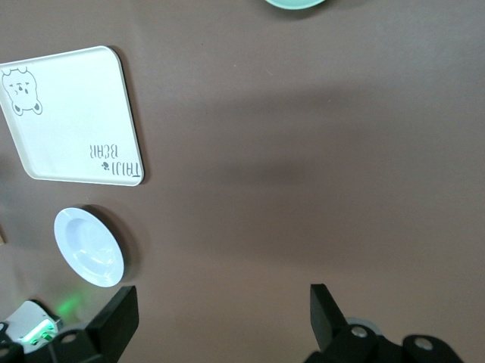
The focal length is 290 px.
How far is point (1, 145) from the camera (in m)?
0.755
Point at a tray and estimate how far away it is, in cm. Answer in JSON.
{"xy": [64, 102], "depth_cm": 60.5}
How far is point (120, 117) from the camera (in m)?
0.560
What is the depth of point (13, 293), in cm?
104.7
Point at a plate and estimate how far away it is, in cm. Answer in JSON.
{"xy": [88, 246], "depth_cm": 73.7}
